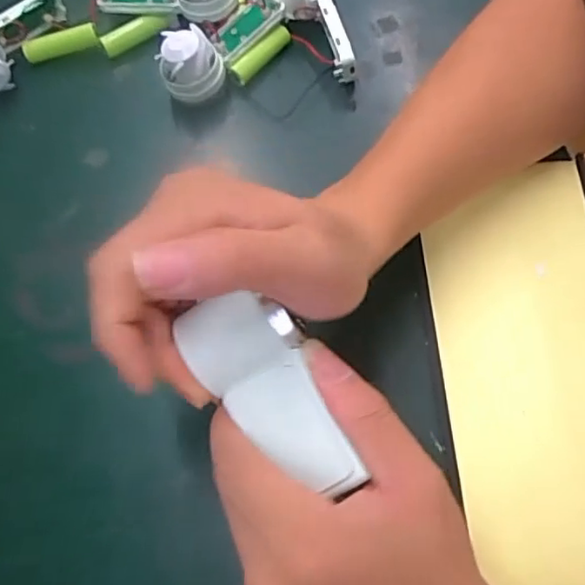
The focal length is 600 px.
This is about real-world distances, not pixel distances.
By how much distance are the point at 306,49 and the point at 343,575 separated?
33.2cm

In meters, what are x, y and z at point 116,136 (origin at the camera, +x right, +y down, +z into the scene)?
(-0.114, -0.101, 0.392)

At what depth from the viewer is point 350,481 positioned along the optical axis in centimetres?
22.8

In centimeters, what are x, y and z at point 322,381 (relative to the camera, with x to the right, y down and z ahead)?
(1.1, 3.4, 22.6)

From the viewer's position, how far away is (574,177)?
0.35 metres

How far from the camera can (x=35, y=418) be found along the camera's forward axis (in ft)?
1.05

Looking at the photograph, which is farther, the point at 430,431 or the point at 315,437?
the point at 430,431

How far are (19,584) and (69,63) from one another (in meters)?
0.32

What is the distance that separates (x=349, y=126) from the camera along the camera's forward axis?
1.273 ft

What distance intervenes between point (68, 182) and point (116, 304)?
0.21 metres

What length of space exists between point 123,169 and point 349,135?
14.6 centimetres

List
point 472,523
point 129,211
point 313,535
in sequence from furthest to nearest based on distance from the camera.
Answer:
point 129,211 → point 472,523 → point 313,535

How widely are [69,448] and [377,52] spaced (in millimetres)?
314

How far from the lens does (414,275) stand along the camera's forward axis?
1.116ft

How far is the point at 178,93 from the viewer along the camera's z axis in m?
0.39

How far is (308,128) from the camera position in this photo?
0.39 metres

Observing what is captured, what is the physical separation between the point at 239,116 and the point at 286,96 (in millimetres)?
35

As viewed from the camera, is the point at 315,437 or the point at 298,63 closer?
the point at 315,437

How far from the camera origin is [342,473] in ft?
0.75

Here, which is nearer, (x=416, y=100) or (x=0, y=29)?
(x=416, y=100)

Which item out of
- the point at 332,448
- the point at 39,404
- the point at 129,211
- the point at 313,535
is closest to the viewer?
the point at 313,535

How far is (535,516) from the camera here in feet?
0.95

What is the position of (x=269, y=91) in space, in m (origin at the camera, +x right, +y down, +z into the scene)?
(-0.015, -0.136, 0.405)
